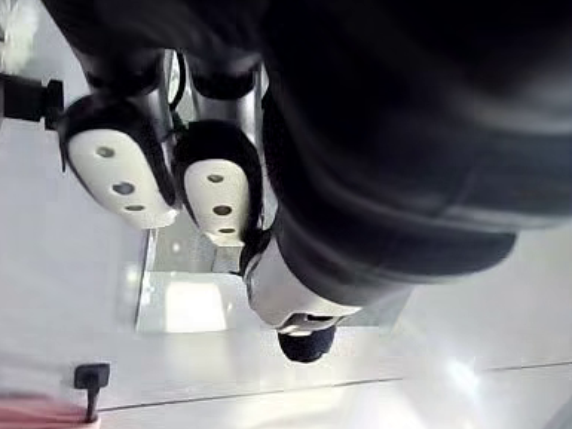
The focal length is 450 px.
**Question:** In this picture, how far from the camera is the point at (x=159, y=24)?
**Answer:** about 86 mm

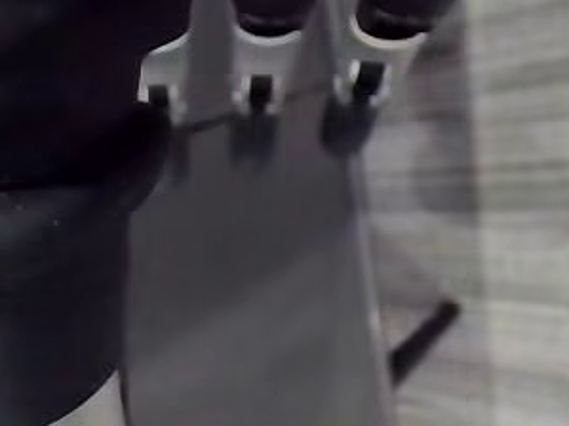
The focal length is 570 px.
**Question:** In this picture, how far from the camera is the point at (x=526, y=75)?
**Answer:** about 620 mm

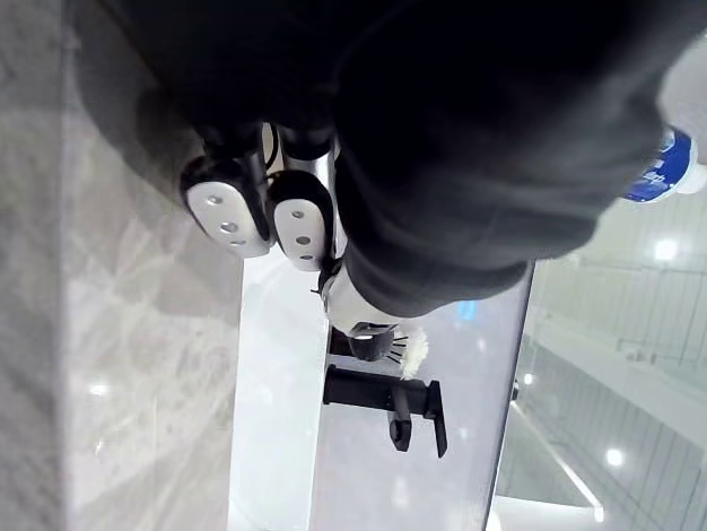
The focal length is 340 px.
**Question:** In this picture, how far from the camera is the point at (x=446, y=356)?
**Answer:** about 534 mm

